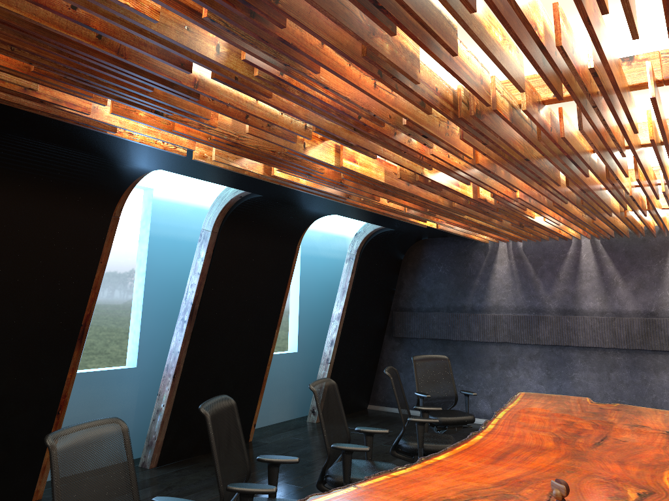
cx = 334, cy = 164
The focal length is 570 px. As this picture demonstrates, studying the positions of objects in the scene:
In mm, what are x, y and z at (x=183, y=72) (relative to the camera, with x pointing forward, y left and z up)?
(2914, 769, 472)

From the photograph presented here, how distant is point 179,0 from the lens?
7.18ft

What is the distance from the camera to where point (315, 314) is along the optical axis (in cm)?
1026

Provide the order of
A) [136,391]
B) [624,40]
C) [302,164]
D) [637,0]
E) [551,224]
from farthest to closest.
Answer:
[551,224]
[136,391]
[302,164]
[624,40]
[637,0]

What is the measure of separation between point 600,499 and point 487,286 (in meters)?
6.68

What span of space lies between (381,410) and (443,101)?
27.9 feet

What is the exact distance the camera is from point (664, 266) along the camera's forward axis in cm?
842

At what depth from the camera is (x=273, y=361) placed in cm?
916

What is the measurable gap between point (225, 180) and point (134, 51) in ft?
10.3

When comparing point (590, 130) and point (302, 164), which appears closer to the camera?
point (590, 130)

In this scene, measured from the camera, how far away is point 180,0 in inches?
86.3

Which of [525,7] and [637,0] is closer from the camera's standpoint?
[525,7]

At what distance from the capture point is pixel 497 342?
9455mm

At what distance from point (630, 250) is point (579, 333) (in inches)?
58.4

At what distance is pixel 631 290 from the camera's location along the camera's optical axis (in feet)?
28.2

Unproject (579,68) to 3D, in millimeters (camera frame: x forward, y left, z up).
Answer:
(2720, -1161, 456)

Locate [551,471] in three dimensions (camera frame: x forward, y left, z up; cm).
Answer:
(372, -141, -199)

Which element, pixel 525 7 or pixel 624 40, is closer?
pixel 525 7

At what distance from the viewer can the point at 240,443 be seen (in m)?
3.94

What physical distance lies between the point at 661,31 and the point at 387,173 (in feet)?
7.89

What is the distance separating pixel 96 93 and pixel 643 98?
421 centimetres

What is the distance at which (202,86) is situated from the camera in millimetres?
3016

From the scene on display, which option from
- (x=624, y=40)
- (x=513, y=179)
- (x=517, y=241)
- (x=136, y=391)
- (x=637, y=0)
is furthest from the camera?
(x=517, y=241)
